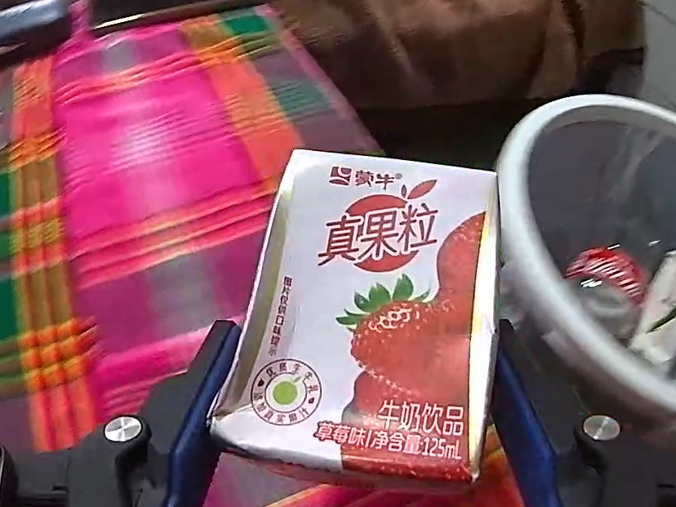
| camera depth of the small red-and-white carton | 9.1 cm |
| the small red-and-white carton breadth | 4.9 cm |
